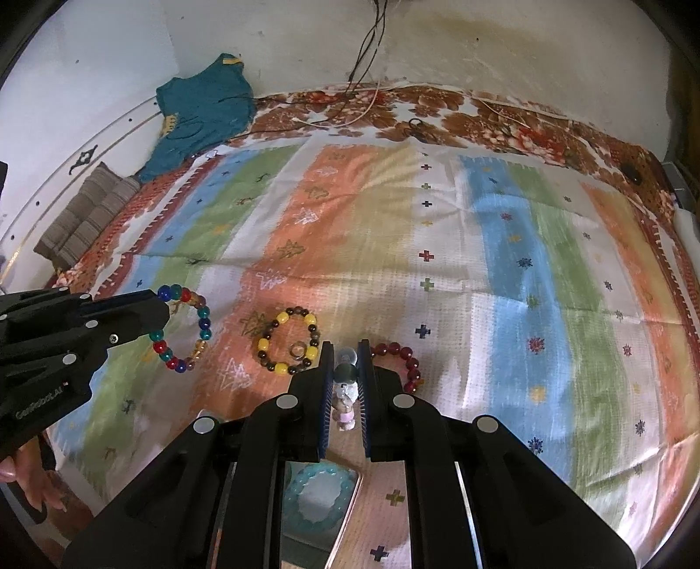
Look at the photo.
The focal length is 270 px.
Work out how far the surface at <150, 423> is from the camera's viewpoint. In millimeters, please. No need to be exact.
It's 220 millimetres away.
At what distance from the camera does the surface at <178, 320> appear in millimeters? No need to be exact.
315 millimetres.
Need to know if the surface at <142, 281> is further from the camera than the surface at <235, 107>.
Nope
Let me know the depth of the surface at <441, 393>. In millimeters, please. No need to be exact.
Looks like 236 millimetres.
